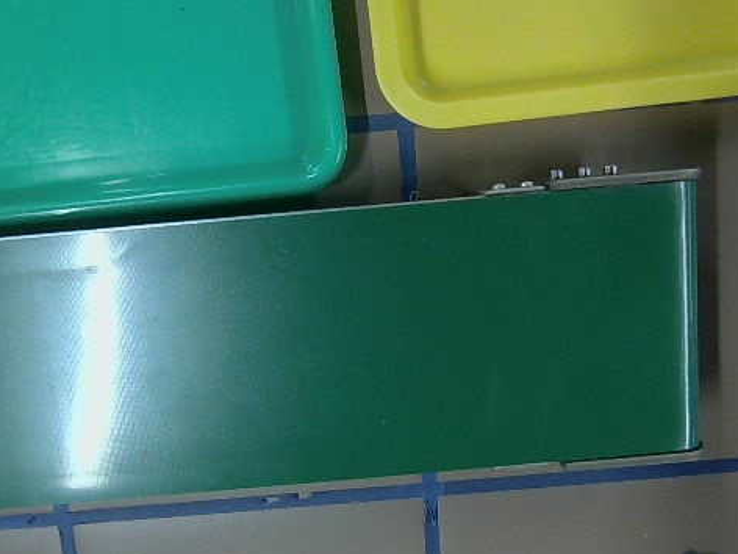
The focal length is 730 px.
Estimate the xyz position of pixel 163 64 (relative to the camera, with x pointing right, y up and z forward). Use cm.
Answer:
(-12.0, 12.3, 43.7)

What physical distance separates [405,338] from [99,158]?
0.22 m

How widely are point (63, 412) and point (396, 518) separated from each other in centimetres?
21.9

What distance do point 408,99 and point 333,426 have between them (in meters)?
0.18

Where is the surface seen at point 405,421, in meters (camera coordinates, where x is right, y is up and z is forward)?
(0.020, -0.079, 0.395)

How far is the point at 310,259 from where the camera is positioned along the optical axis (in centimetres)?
38.3

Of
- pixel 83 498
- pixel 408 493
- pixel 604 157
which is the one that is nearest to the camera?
pixel 83 498

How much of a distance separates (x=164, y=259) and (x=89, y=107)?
12.1 cm

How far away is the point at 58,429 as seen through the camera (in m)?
0.40

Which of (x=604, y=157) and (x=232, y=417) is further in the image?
(x=604, y=157)

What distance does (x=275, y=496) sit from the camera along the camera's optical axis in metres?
0.48

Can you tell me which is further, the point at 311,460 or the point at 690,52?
the point at 690,52

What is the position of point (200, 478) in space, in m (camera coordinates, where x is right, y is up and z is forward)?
(-0.093, -0.112, 0.403)

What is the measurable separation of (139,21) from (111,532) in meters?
0.33

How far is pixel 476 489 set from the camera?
474 mm

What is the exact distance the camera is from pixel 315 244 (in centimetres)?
38.2

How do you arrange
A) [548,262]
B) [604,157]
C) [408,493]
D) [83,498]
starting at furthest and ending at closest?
1. [408,493]
2. [604,157]
3. [83,498]
4. [548,262]

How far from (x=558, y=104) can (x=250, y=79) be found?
179 millimetres

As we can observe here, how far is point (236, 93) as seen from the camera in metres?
0.44

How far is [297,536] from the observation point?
0.48 meters

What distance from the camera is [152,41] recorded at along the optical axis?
43.5 centimetres

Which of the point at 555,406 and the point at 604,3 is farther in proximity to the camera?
the point at 604,3

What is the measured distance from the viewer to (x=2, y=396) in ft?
1.31
